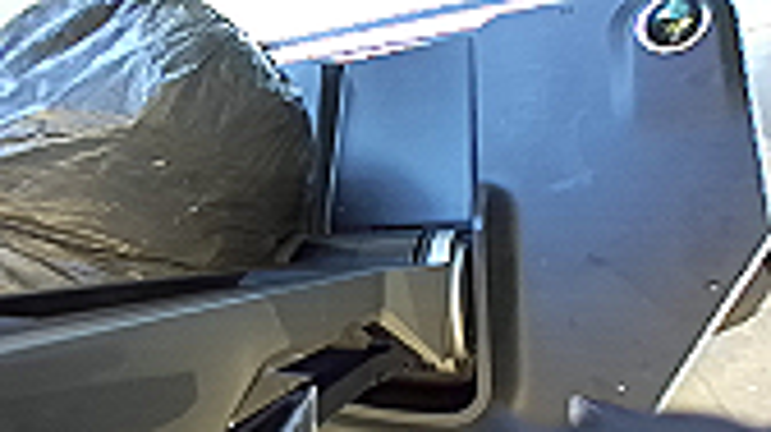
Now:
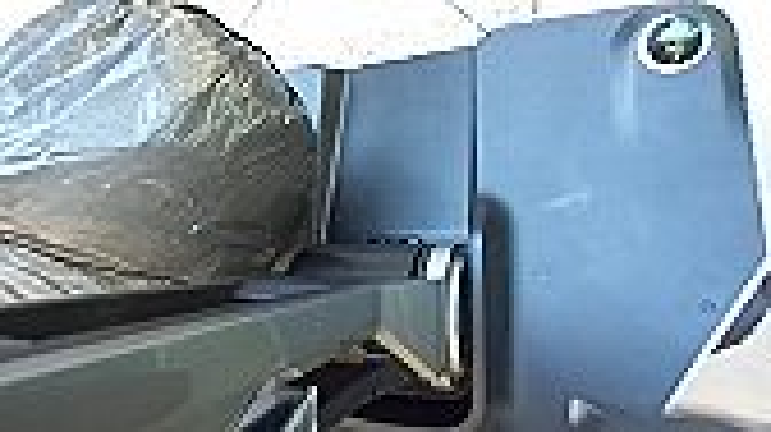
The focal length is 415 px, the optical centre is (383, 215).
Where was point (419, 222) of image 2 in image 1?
[421, 211]
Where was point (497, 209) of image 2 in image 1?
[498, 195]
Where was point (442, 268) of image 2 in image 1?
[444, 255]
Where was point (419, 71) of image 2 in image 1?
[418, 61]
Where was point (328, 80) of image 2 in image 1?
[327, 74]
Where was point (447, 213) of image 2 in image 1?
[448, 201]
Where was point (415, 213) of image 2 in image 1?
[416, 202]
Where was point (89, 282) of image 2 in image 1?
[94, 272]
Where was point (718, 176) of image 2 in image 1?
[718, 156]
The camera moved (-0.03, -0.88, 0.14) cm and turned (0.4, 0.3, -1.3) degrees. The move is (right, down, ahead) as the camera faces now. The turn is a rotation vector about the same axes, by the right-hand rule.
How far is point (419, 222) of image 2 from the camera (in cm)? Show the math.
In image 1: (421, 211)
Lens distortion: small
With the camera's turn undone = (421, 211) rotated by (-0.4, -0.3, 1.3) degrees = (419, 215)
Disparity in y = 215 − 222 = -7 px, too small to triangulate
Depth by eye ≈ 48.0 cm
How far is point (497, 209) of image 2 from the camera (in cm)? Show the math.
In image 1: (498, 195)
Lens distortion: small
With the camera's turn undone = (498, 195) rotated by (-0.4, -0.3, 1.3) degrees = (496, 201)
Disparity in y = 201 − 209 = -8 px, too small to triangulate
Depth by eye ≈ 41.5 cm
